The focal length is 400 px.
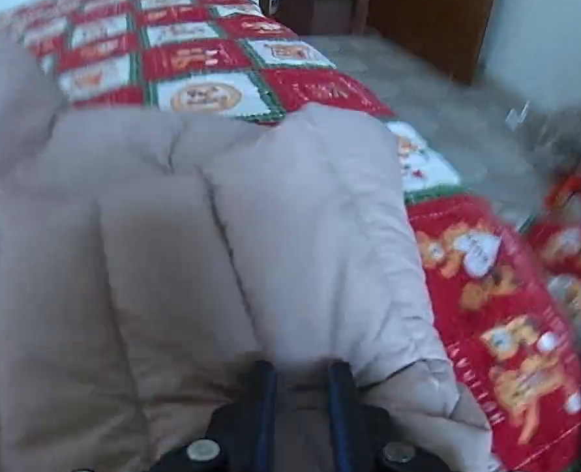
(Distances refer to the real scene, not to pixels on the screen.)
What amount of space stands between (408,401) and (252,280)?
0.063 metres

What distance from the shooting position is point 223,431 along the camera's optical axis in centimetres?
7.8

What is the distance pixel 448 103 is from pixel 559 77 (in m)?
0.532

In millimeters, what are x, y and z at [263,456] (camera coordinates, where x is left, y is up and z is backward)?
(6, -44, -72)

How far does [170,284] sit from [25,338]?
5.7cm

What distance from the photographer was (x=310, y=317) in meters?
0.121

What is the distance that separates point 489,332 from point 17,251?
0.201 meters

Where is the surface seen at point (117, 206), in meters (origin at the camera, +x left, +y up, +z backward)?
(0.071, 0.013, -0.155)

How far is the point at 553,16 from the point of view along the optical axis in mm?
1205

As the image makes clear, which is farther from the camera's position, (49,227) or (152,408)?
(49,227)

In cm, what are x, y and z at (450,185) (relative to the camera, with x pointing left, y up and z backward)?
(-9.6, 3.2, -22.5)

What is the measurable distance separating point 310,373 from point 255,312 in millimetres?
26

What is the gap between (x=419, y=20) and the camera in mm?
1906

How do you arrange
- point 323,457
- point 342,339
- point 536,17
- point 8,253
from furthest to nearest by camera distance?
point 536,17
point 8,253
point 342,339
point 323,457

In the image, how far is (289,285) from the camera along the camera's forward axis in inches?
5.01

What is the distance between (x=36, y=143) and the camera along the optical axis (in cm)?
19.9

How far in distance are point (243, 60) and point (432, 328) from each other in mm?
299

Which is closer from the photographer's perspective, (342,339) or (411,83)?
(342,339)

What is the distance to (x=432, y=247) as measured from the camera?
0.612ft

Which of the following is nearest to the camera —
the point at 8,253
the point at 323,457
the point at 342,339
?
the point at 323,457

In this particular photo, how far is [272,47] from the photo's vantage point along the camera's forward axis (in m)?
0.370

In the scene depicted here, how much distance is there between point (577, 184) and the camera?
0.992 metres
